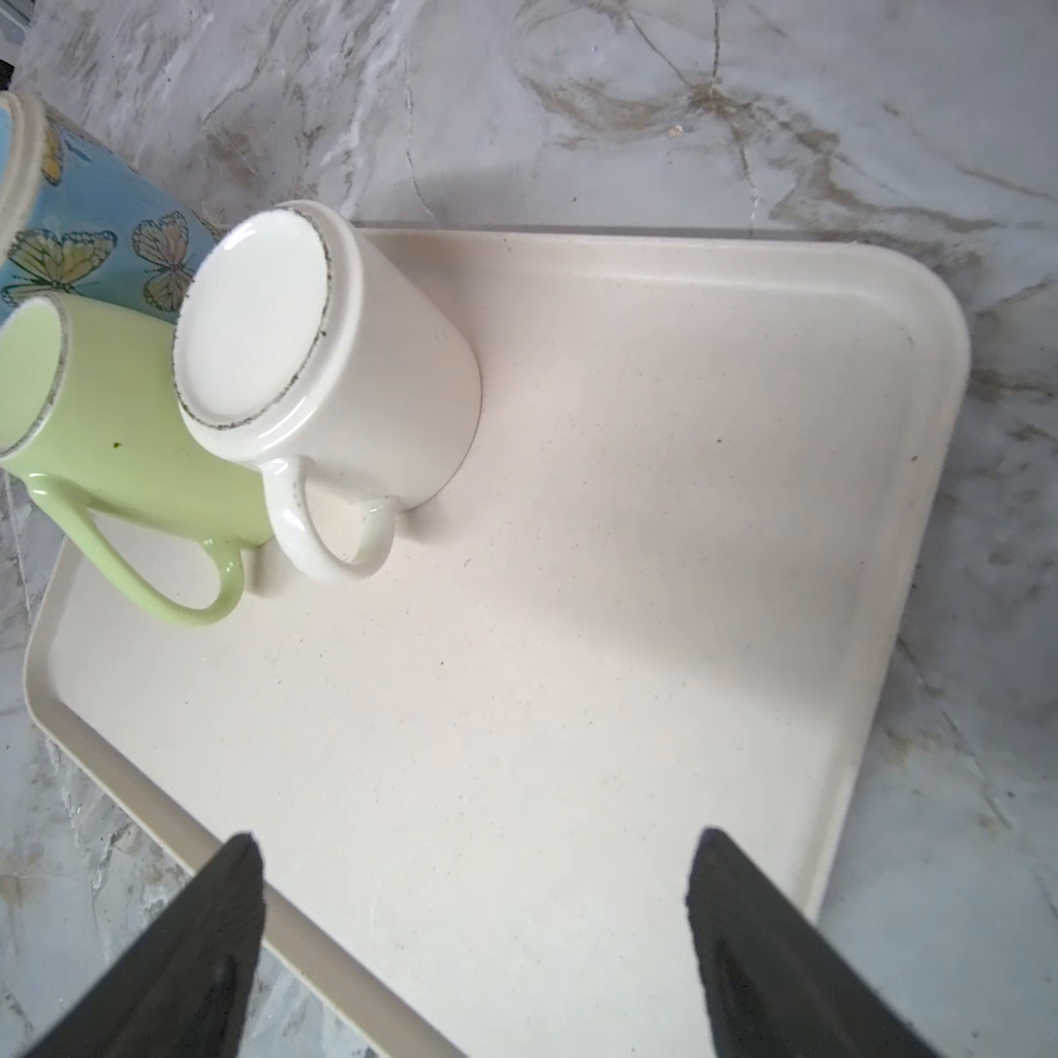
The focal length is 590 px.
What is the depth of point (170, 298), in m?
0.260
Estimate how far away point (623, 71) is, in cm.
23.6
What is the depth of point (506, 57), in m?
0.267
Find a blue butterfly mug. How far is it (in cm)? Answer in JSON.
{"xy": [40, 218], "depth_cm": 21.5}
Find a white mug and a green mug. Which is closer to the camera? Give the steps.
White mug: pixel (327, 380), depth ≈ 17.0 cm
Green mug: pixel (74, 413), depth ≈ 19.4 cm
Depths: 17.0 < 19.4
Answer: white mug
